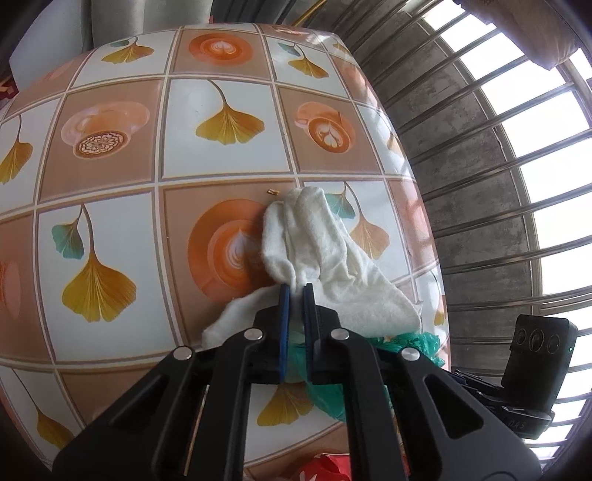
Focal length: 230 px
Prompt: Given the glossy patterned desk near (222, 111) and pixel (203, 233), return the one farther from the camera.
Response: the glossy patterned desk near (222, 111)

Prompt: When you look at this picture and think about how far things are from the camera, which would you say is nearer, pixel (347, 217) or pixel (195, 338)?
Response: pixel (195, 338)

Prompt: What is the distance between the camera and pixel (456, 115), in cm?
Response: 62.8 centimeters

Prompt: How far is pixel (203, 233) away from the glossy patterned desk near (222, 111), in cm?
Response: 9.3 centimeters

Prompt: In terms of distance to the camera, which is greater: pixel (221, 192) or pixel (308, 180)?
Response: pixel (308, 180)

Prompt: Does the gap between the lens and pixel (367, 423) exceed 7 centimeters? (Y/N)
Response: N

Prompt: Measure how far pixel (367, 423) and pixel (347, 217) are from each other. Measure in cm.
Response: 15.1 centimeters

